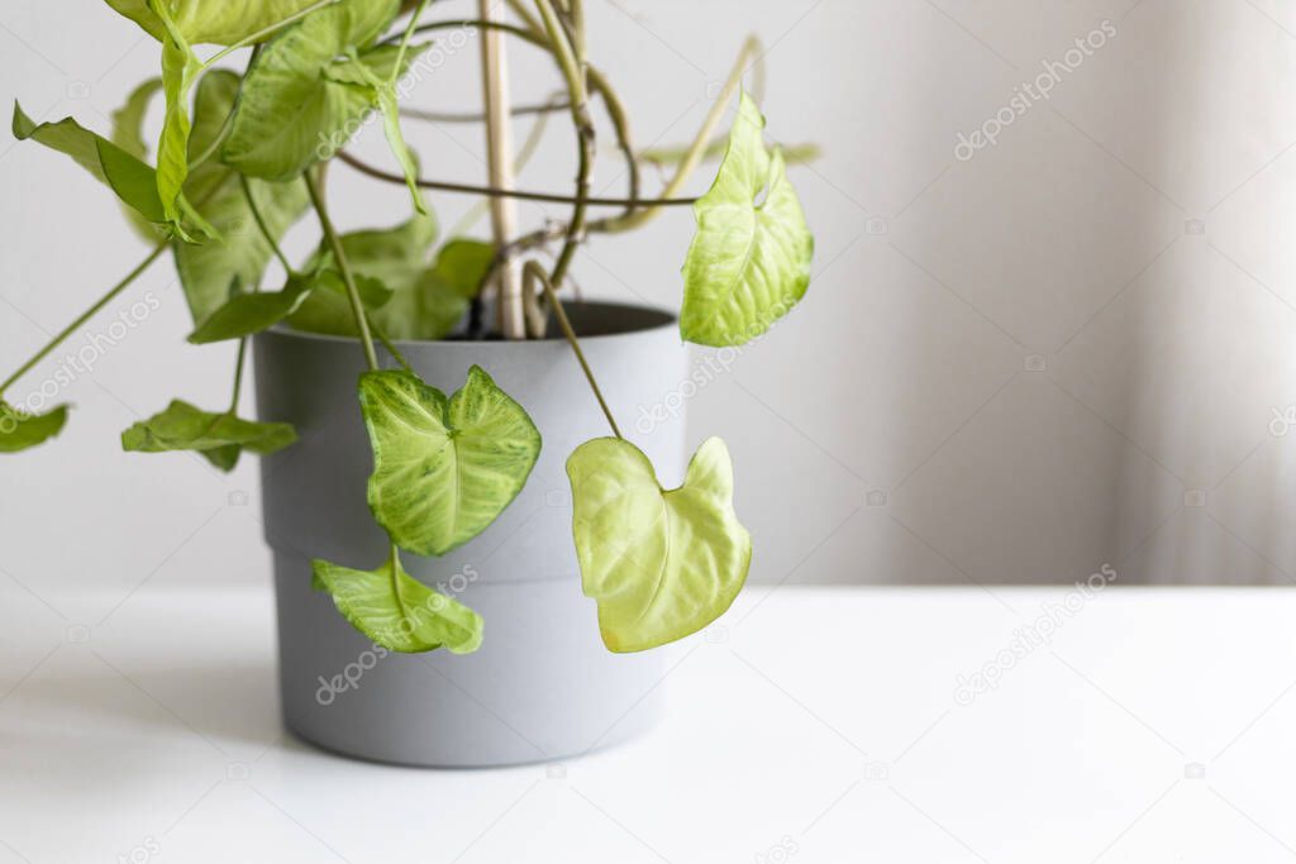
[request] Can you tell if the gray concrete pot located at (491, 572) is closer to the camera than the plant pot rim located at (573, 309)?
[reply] yes
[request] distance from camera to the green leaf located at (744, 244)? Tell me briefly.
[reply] 60.7cm or so.
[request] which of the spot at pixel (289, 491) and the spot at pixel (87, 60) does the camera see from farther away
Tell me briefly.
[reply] The spot at pixel (87, 60) is more distant.
